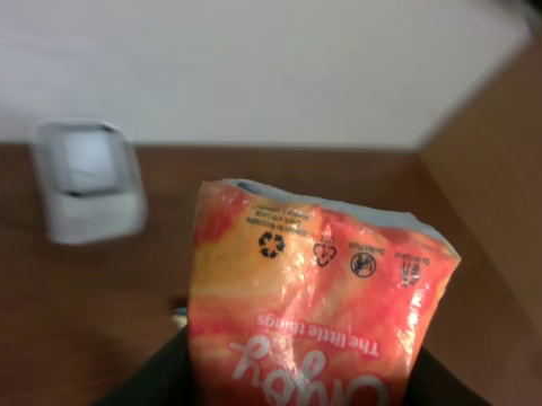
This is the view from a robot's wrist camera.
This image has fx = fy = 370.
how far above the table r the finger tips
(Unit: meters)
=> To bring its tips level with the table, the hand must descend 0.347m.
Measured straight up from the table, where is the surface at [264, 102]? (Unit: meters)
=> Relative to the table, the height of the surface at [264, 102] is 0.099m.
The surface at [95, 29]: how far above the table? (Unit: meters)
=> Relative to the table, the height of the surface at [95, 29] is 0.175m.
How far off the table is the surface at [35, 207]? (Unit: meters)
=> The surface at [35, 207] is 0.000m above the table.
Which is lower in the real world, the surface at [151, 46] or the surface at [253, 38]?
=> Of the surface at [151, 46] and the surface at [253, 38], the surface at [151, 46] is lower.
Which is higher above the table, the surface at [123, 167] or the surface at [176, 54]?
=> The one that's higher is the surface at [176, 54].
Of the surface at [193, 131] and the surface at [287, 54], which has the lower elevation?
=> The one that's lower is the surface at [193, 131].
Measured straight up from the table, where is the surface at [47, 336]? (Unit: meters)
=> Measured up from the table, the surface at [47, 336] is at 0.000m.
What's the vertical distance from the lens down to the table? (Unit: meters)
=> The lens's height over the table is 0.432m.
